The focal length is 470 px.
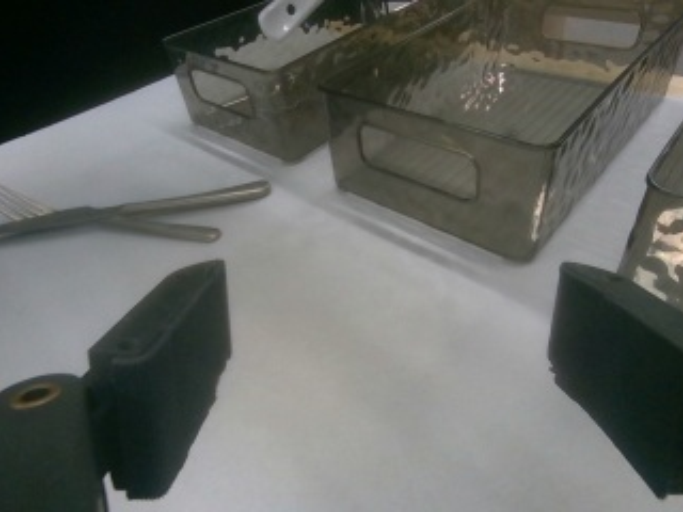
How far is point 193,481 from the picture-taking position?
0.194 meters

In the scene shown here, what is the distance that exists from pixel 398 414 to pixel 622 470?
8.9cm

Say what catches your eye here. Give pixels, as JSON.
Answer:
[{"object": "clear bins", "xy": [491, 118]}]

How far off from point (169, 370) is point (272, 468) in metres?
0.142

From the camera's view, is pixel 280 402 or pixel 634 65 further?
pixel 634 65

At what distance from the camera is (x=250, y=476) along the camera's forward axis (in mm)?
193

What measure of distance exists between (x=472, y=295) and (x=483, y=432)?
78mm

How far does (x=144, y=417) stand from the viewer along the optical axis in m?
0.067

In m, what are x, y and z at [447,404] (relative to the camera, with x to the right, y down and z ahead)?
(0.047, 0.066, 0.207)

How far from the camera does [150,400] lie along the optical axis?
0.219 ft

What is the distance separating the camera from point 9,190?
39.0cm

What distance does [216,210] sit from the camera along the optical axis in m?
0.339

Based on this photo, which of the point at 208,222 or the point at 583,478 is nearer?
the point at 583,478

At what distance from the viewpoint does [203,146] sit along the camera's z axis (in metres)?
0.410

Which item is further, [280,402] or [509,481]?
[280,402]

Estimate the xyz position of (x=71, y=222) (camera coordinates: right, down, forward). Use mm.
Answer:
(-198, -24, 342)

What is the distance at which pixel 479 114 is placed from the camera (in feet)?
1.287

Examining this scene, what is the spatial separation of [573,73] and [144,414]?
18.66 inches
